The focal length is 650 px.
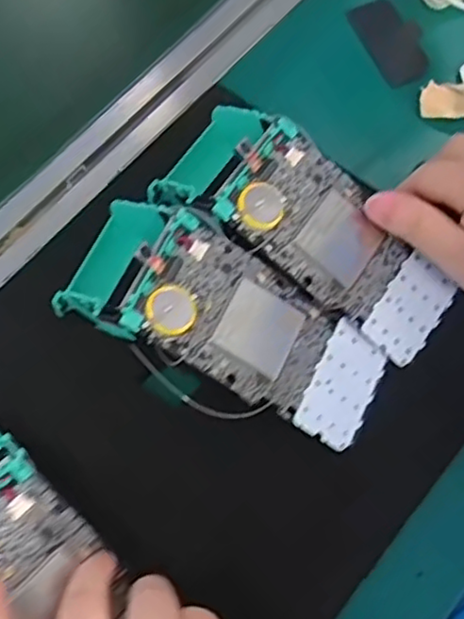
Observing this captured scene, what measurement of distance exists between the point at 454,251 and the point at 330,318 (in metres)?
0.069

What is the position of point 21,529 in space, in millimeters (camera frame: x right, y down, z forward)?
(-94, 99, 276)

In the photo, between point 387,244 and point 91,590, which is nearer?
point 91,590

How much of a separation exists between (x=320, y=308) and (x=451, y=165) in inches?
3.82

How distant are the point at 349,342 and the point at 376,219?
6.8 cm

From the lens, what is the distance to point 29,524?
0.911ft

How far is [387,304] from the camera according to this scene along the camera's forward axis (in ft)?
1.184

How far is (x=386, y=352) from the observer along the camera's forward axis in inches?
13.95

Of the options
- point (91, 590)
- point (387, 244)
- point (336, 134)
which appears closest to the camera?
point (91, 590)

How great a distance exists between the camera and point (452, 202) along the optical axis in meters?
0.342

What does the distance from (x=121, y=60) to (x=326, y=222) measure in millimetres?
342

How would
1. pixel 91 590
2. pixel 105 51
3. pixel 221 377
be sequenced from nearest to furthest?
pixel 91 590, pixel 221 377, pixel 105 51

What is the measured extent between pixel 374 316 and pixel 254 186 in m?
0.095

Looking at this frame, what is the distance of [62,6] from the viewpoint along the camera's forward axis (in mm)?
596

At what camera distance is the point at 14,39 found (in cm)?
60.7

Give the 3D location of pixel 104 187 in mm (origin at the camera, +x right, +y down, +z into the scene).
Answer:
(-79, -75, 403)

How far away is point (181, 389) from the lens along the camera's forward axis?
1.100 ft

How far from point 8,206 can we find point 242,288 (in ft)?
0.598

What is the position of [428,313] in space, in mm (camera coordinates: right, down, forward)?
(108, 3, 367)

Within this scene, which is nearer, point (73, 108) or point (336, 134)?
point (336, 134)

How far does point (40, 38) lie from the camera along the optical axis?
607 mm

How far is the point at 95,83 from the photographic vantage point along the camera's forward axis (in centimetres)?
61.6

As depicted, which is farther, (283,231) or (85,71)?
(85,71)
